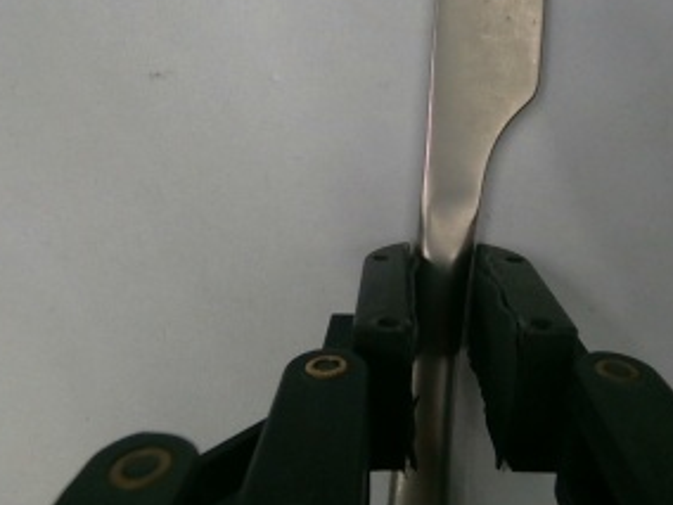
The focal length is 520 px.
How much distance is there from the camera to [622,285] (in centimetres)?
9.8

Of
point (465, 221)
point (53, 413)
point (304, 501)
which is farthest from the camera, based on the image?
point (53, 413)

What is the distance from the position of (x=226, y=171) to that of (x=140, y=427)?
0.060 meters

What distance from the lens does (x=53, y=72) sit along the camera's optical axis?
0.106 meters

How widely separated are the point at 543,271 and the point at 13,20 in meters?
0.115

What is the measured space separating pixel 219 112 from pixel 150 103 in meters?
0.014

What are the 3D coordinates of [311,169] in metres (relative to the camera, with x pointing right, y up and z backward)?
(-0.005, 0.016, -0.103)

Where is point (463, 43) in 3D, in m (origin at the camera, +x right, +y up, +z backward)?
(0.024, 0.039, -0.095)

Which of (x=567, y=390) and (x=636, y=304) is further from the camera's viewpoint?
(x=636, y=304)

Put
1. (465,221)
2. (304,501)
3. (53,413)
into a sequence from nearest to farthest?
(304,501), (465,221), (53,413)

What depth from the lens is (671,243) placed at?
0.316ft

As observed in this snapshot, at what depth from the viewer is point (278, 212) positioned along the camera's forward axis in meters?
0.105

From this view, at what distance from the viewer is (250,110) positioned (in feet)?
0.337

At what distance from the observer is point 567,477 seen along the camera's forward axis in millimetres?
66

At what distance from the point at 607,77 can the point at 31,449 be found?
14.5 centimetres

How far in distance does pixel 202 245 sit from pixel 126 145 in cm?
2.5

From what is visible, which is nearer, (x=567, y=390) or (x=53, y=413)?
(x=567, y=390)

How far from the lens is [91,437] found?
12.0 cm

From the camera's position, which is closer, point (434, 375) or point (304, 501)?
point (304, 501)

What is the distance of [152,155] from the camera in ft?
0.350

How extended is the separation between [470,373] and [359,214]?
0.123 feet

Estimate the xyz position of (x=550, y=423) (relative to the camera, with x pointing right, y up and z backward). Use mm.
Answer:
(30, -24, -69)

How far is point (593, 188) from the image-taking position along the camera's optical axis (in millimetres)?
97
